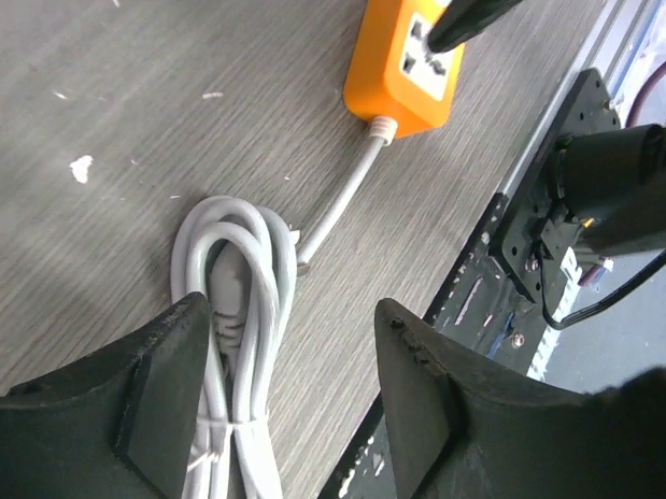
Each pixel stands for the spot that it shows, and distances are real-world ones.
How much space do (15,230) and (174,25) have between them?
0.105 meters

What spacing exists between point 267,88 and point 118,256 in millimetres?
104

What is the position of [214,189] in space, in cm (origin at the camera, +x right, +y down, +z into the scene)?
(-5.3, -2.6, 20.3)

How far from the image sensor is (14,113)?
15.5 cm

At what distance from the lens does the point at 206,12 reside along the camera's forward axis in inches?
7.86

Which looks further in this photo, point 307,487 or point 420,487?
point 307,487

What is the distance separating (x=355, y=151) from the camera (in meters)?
0.253

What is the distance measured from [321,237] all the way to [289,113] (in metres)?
0.063

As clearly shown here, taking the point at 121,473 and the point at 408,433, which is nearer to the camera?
the point at 121,473

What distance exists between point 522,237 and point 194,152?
0.241 meters

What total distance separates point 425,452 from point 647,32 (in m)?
0.550

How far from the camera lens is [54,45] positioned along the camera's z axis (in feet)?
0.534

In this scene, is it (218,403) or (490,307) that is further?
(490,307)

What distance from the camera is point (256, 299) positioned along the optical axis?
0.566ft

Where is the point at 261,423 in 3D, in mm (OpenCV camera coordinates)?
(-29, 71, 188)

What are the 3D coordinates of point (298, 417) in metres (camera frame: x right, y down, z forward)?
(-0.018, 0.085, 0.232)

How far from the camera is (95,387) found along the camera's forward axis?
7.1 centimetres

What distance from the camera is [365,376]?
260 mm

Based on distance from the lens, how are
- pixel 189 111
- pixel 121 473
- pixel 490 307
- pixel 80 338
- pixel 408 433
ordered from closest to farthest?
pixel 121 473
pixel 408 433
pixel 80 338
pixel 189 111
pixel 490 307

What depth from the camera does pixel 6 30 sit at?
0.504 feet

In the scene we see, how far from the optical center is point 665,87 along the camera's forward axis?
50.0 centimetres

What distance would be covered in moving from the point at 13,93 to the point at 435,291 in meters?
0.239

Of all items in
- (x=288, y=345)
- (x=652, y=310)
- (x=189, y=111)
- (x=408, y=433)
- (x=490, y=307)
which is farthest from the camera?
(x=652, y=310)
